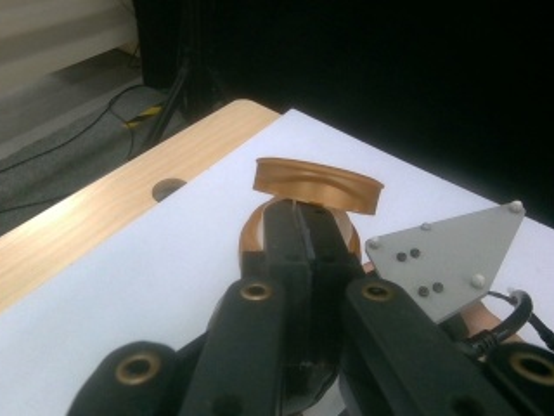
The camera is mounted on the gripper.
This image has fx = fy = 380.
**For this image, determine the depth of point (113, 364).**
2.2 in

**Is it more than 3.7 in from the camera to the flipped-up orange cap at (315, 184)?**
Yes

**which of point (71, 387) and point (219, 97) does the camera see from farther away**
Point (219, 97)

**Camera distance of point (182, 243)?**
15.8 in

